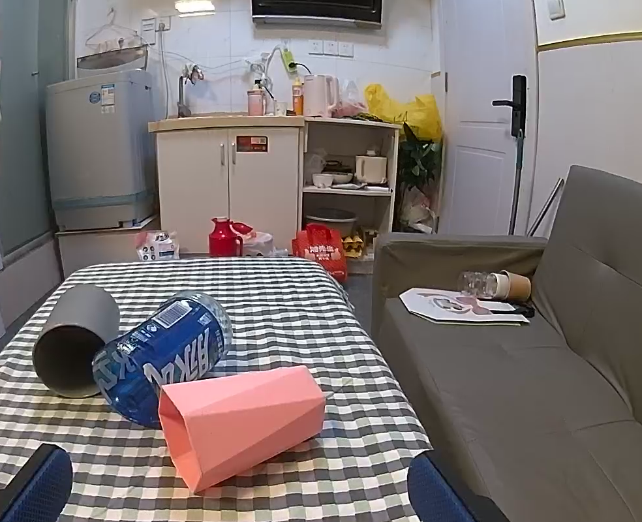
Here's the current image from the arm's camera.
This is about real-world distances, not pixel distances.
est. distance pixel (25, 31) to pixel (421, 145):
7 feet
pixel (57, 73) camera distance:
6 feet
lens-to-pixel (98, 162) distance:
6 feet
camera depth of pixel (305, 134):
6 feet
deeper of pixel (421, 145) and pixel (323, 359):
pixel (421, 145)
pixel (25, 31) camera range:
5 feet
